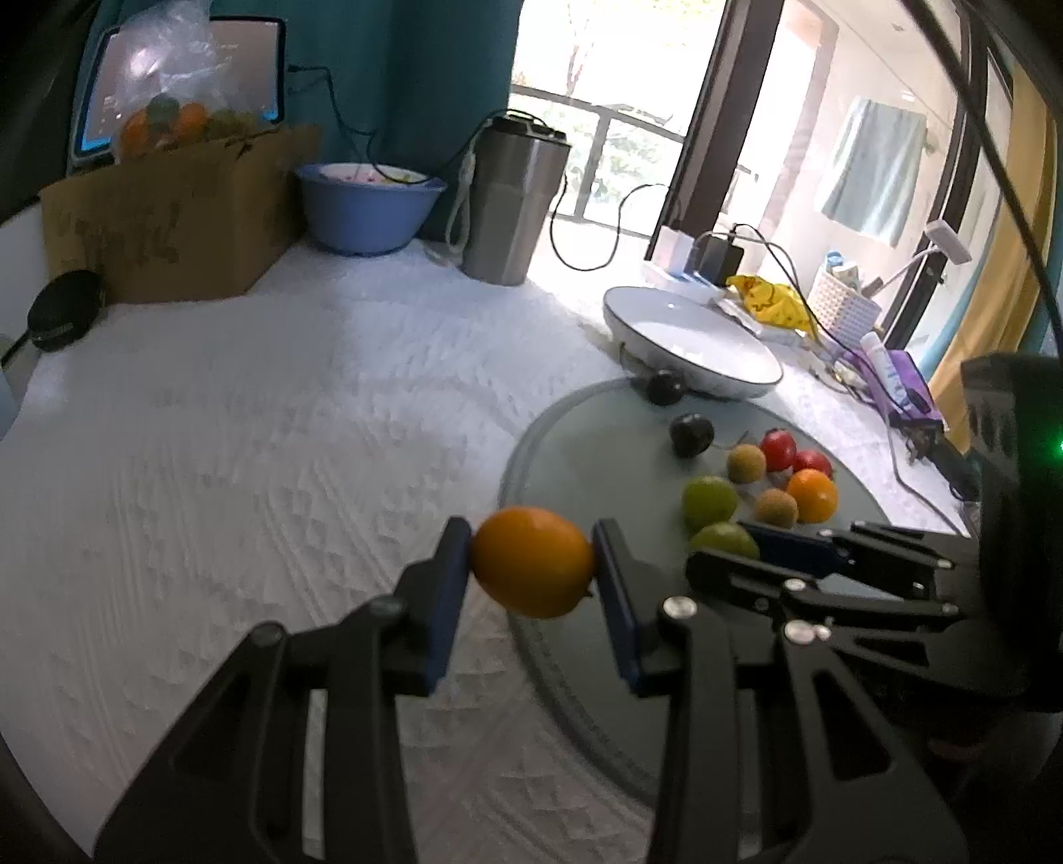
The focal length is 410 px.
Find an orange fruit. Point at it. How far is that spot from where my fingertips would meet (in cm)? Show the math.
Where the fingertips would meet: at (527, 535), depth ≈ 13.1 cm
Orange fruit: at (534, 562), depth ≈ 10.2 cm
Forward = object depth - fingertip depth = 10.2 - 13.1 = -2.9 cm
Right of the fingertips ≈ 0.2 cm
Down from the fingertips ≈ 0.0 cm
Total distance = √(forward² + right² + down²) = √((-2.9)² + 0.2² + 0.0²) = 2.9 cm
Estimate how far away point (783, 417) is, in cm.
31.4
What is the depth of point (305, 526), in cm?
14.4
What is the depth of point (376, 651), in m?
0.06
